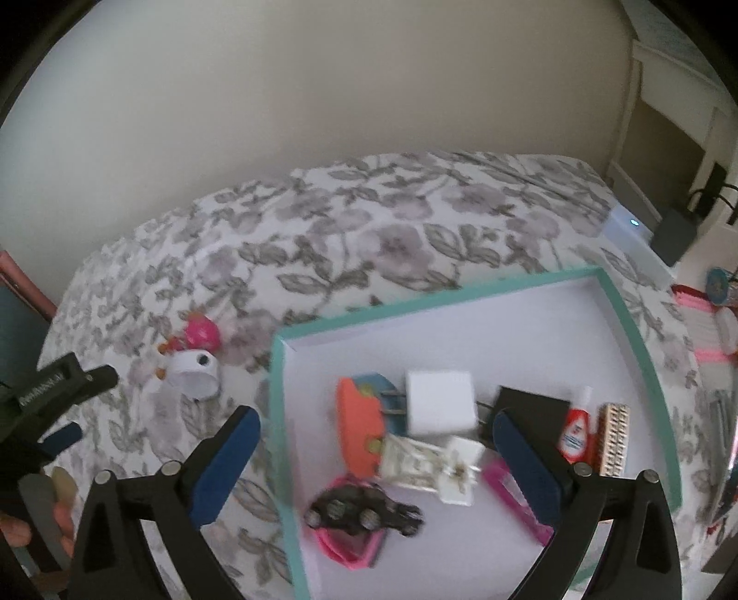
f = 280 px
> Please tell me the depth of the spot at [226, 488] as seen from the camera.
I'd estimate 7.3 cm.
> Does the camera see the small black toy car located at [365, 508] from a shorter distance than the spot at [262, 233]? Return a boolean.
True
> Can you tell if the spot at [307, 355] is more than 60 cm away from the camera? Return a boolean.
False
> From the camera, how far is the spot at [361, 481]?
It's roughly 15.9 cm from the lens.
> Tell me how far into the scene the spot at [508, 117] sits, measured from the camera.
Approximately 32.4 cm.
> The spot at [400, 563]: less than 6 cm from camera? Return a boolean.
False
